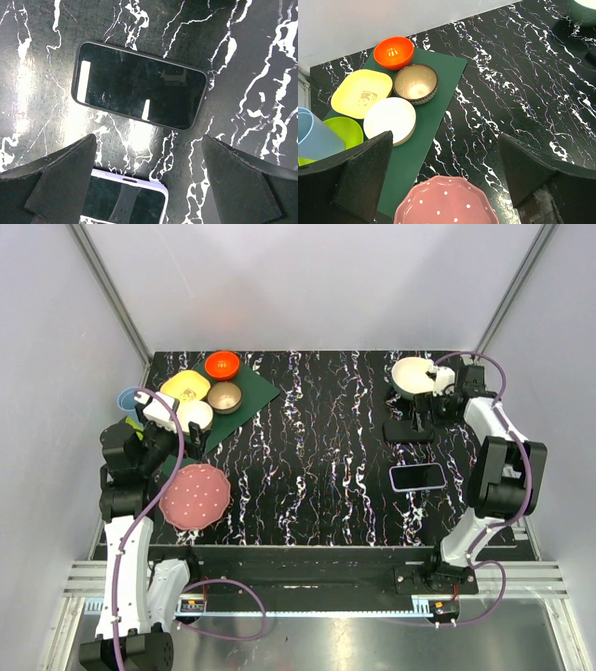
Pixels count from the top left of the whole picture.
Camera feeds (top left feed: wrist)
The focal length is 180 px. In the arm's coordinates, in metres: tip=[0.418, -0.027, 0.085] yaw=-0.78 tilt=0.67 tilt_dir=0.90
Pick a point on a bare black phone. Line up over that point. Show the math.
Bare black phone: pixel (140, 91)
Where the gripper would land: (154, 119)
Gap right in the picture ≈ -0.016 m
Gap up in the picture ≈ 0.033 m
Picture right, in the arm's axes = (cos(yaw), sin(yaw)) = (cos(-0.78), sin(-0.78)) = (0.711, -0.703)
Picture up, in the arm's axes = (-sin(yaw), cos(yaw)) = (0.703, 0.711)
Move = gap right · picture right + gap up · picture up = -0.016 · (0.711, -0.703) + 0.033 · (0.703, 0.711) = (0.012, 0.035) m
Goal = tip + move = (0.418, -0.027) + (0.012, 0.035) = (0.430, 0.008) m
Length of the move = √(0.012² + 0.035²) = 0.037 m
Lined up before the move (within 0.02 m)? 0.037 ≥ 0.02, so no
